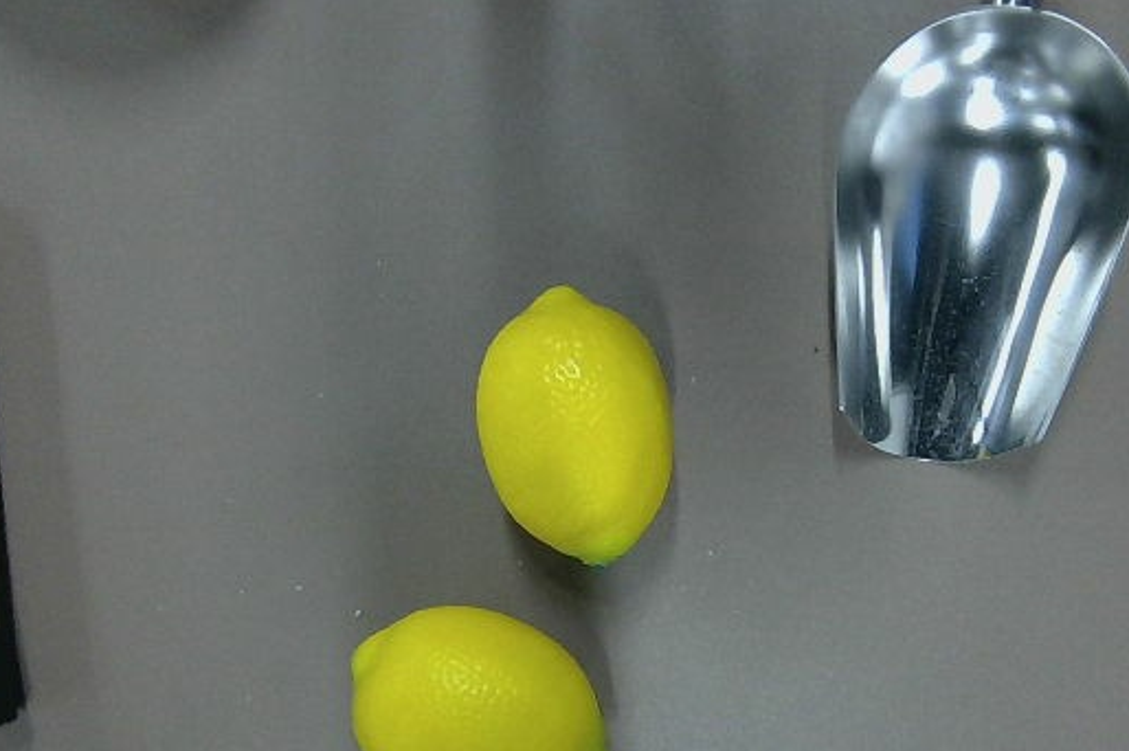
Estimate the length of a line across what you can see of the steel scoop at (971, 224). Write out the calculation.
Real size ≈ 15.0 cm
Endpoints: (898, 455), (1040, 10)
Apparent size = √((1040 - 898)² + (455 - 10)²) = 467 px
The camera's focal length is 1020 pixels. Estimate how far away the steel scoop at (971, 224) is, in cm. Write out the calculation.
Distance from the camera = focal length · real size / apparent size = 1020 · 15.0 / 467 = 32.8 cm
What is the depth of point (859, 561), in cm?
37.0
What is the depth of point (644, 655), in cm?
37.6
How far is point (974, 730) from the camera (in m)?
0.368
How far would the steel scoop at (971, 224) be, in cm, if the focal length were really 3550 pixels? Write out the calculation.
Distance from the camera = focal length · real size / apparent size = 3550 · 15.0 / 467 = 114.0 cm
